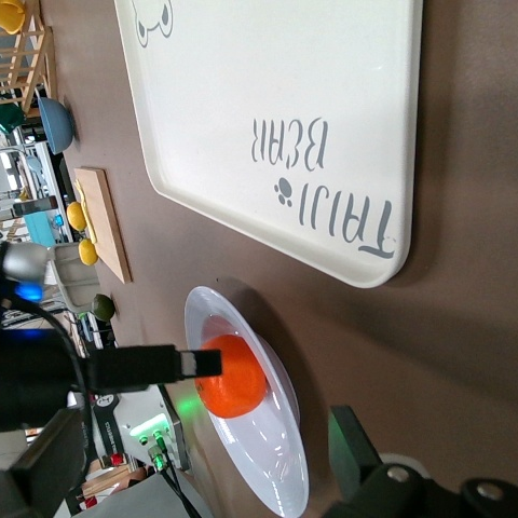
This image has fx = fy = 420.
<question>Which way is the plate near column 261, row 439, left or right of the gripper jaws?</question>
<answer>right</answer>
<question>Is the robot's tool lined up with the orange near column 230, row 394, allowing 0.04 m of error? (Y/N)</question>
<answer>N</answer>
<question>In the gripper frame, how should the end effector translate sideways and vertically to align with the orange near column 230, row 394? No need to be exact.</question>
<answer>1 cm to the right, then 8 cm down</answer>
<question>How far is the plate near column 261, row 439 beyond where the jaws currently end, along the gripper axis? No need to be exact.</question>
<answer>24 cm</answer>
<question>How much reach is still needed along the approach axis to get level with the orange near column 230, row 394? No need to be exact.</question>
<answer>18 cm</answer>
